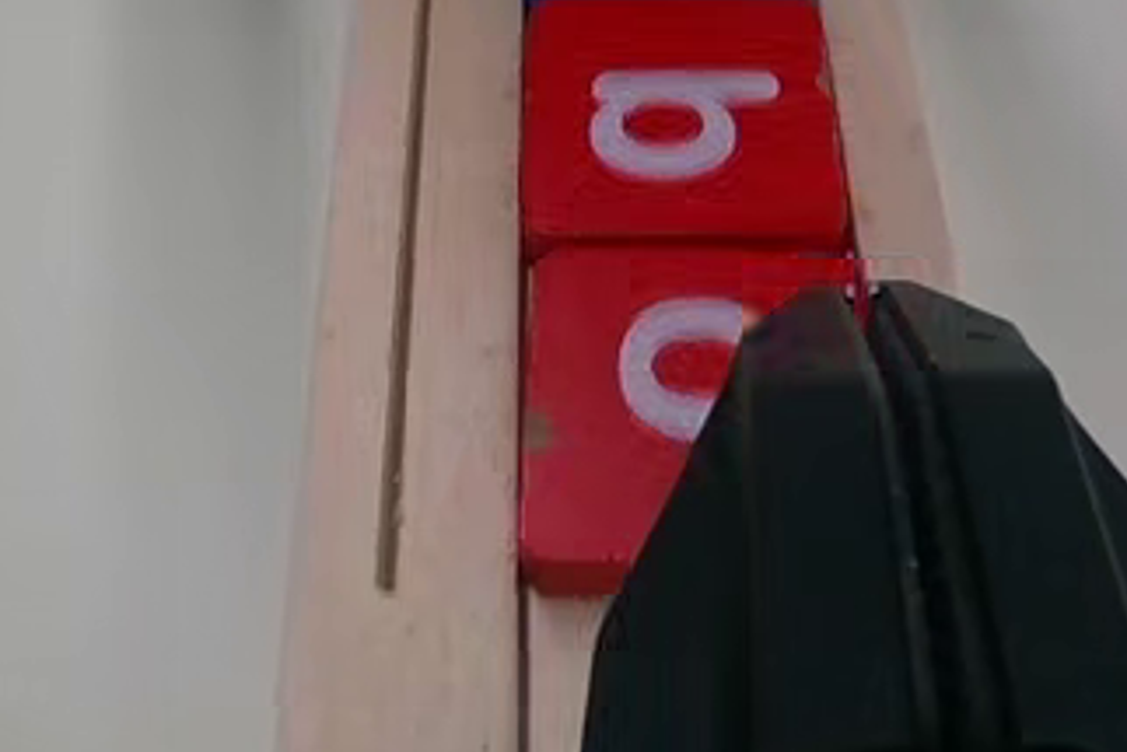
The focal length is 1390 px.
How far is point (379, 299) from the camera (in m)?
0.135
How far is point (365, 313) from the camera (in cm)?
13.4
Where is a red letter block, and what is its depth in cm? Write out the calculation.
Pixel: (677, 106)
Endpoints: (526, 125), (838, 125)
Apparent size = 838 - 526 = 312 px
True size ≈ 3.2 cm
Depth = focal length × true size / apparent size = 1390 × 3.2 / 312 = 14.3 cm
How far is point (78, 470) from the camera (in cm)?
12.7
